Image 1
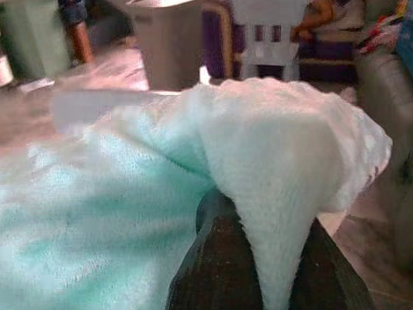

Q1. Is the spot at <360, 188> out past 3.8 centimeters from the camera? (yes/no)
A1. yes

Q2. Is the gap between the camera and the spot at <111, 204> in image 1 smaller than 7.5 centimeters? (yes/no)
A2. no

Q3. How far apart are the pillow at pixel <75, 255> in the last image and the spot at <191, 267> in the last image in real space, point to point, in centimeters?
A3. 5.0

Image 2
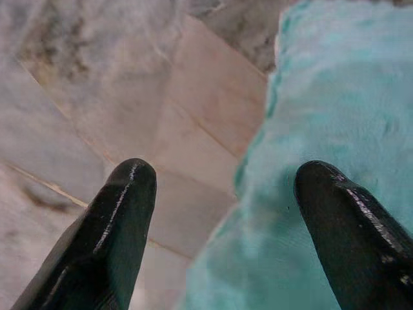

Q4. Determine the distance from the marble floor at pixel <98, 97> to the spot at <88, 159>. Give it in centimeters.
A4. 13.5

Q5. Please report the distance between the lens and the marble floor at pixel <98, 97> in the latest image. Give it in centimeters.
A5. 54.3

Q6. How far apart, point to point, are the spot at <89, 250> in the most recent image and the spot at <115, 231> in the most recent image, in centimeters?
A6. 0.7

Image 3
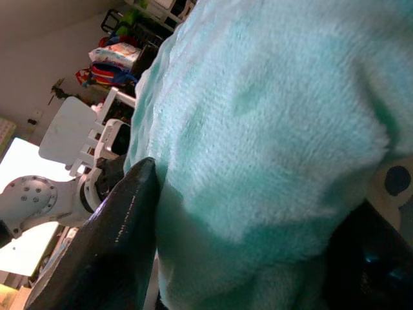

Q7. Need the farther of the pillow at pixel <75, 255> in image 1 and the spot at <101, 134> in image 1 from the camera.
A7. spot at <101, 134> in image 1

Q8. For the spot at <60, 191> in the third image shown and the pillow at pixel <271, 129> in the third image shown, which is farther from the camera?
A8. spot at <60, 191> in the third image shown

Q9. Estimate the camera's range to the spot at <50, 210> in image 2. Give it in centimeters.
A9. 45.8

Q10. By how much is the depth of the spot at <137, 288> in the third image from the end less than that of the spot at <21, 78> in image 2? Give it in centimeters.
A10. 44.2

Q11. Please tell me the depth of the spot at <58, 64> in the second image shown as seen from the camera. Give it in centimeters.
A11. 55.8

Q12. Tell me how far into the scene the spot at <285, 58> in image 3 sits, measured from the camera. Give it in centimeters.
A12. 5.9

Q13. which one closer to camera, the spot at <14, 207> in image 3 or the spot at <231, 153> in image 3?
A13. spot at <231, 153> in image 3

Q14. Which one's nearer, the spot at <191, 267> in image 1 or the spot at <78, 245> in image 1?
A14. spot at <191, 267> in image 1

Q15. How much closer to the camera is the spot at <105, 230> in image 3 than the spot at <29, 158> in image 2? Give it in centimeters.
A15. 41.7

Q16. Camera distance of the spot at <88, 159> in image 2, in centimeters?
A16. 49.7

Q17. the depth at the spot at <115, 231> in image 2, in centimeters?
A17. 6.3

